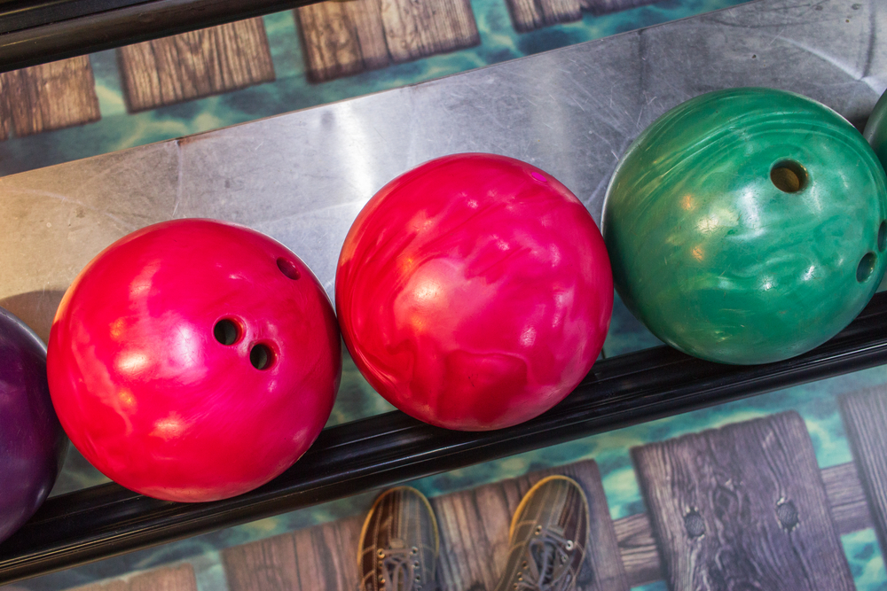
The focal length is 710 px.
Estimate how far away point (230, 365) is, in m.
0.506
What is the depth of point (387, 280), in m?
0.516
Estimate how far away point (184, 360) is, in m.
0.497
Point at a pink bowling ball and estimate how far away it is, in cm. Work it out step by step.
Location: (193, 361)
Edges: (50, 390), (337, 331)
Span in the image = √((337 − 50)² + (390 − 331)²) = 293 px
Actual span ≈ 21.6 cm
Distance from the camera = focal length × actual span ÷ span in the image = 710 × 21.6 ÷ 293 = 52.3 cm
